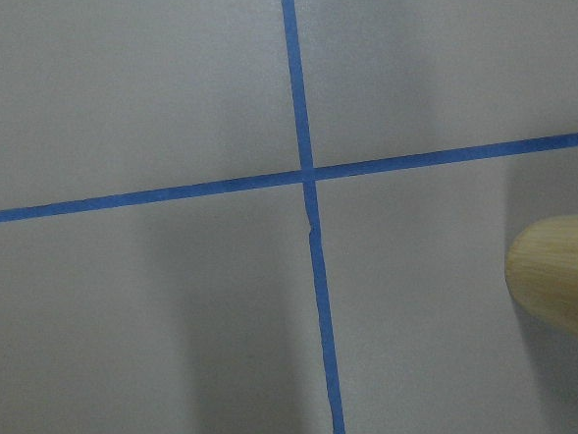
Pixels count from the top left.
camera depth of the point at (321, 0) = 36.0 centimeters.
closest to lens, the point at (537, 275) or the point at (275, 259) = The point at (537, 275).
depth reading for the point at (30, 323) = 38.9 centimeters.
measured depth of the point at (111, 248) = 38.0 centimeters.
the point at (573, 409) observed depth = 34.2 centimeters.
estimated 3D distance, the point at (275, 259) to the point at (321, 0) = 21.1 centimeters.
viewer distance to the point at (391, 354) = 35.6 centimeters.
